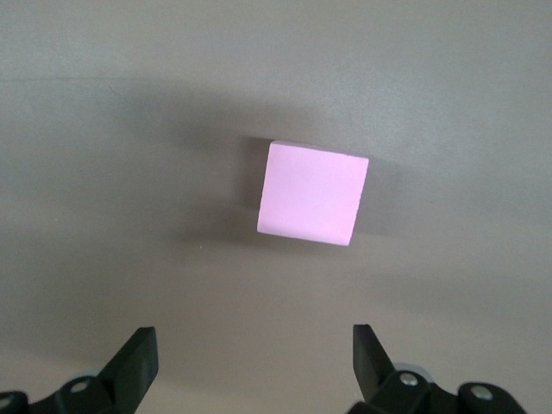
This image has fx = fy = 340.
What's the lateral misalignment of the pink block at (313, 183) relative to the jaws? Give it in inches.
1.3 in to the right
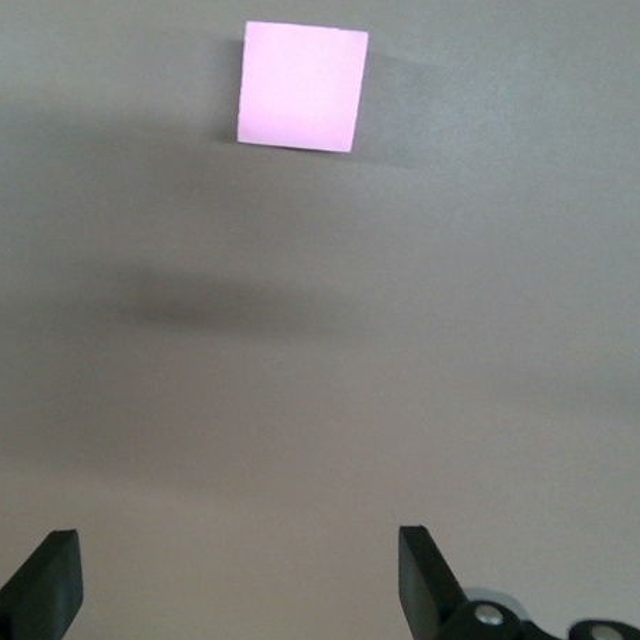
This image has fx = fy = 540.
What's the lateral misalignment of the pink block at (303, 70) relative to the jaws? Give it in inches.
1.0 in to the right
